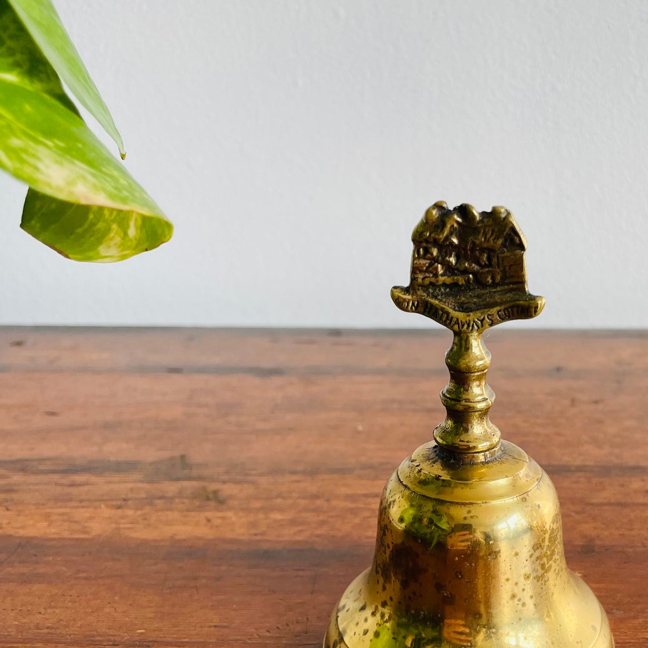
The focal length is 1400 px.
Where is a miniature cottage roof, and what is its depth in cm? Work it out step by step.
Position in the image: (469, 227)
Endpoints: (417, 225), (521, 232)
Apparent span = sqrt((521 - 417)^2 + (232 - 225)^2) = 104 px
Real span: about 2.0 cm
Distance from the camera = focal length * real span / apparent span = 1400 * 2.0 / 104 = 26.9 cm
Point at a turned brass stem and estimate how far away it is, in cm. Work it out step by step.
Position in the image: (468, 396)
Endpoints: (466, 453), (468, 330)
Apparent span = sqrt((468 - 466)^2 + (453 - 330)^2) = 123 px
Real span: about 2.4 cm
Distance from the camera = focal length * real span / apparent span = 1400 * 2.4 / 123 = 27.3 cm
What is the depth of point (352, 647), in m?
0.290
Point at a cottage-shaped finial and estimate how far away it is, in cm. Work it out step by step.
Position in the image: (468, 268)
Endpoints: (411, 238), (541, 308)
Apparent span = sqrt((541 - 411)^2 + (308 - 238)^2) = 148 px
Real span: about 2.8 cm
Distance from the camera = focal length * real span / apparent span = 1400 * 2.8 / 148 = 26.5 cm
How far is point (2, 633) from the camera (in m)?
0.310
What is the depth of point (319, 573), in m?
0.338
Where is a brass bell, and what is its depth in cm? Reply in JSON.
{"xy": [468, 535], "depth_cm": 27.6}
